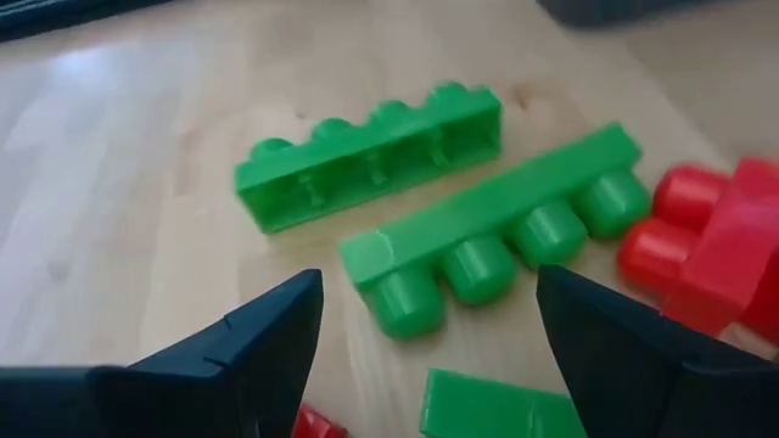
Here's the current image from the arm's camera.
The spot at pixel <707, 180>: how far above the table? 1.0 in
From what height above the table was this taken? 6.2 in
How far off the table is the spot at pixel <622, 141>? 1.1 in
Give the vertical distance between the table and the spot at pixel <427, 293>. 0.9 in
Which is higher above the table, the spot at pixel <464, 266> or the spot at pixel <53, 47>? The spot at pixel <464, 266>
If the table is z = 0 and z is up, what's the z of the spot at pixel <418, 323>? 0.7 in
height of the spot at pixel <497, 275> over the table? 0.8 in
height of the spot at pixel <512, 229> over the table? 0.8 in
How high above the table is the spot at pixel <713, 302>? 1.0 in
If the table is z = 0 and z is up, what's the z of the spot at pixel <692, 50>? 0.0 in
